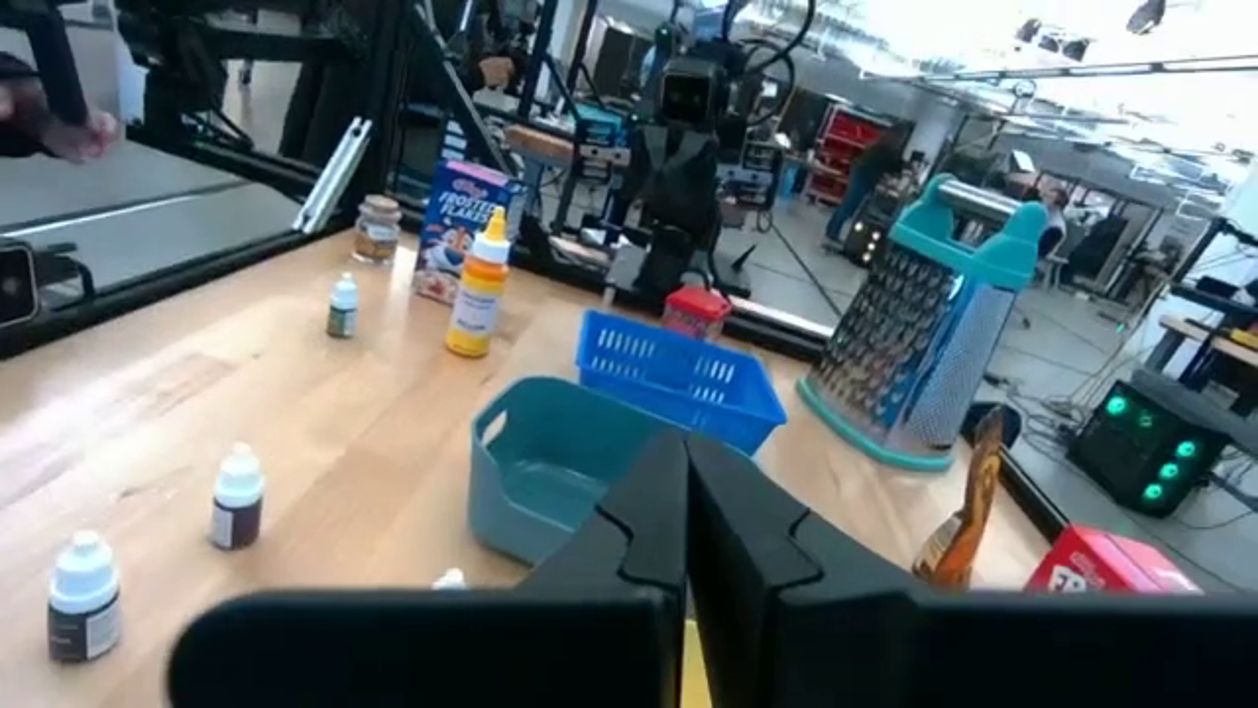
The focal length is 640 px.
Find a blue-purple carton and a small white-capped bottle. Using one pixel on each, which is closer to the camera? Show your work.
Blue-purple carton: at (474, 187), depth ~ 55.1 cm
Small white-capped bottle: at (85, 616), depth ~ 21.2 cm
Comparison: 21.2 < 55.1
Closer to the camera: small white-capped bottle
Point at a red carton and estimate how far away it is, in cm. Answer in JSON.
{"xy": [1093, 561], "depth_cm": 26.3}
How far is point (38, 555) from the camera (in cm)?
25.1
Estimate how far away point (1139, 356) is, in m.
3.562
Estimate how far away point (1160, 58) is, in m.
3.634
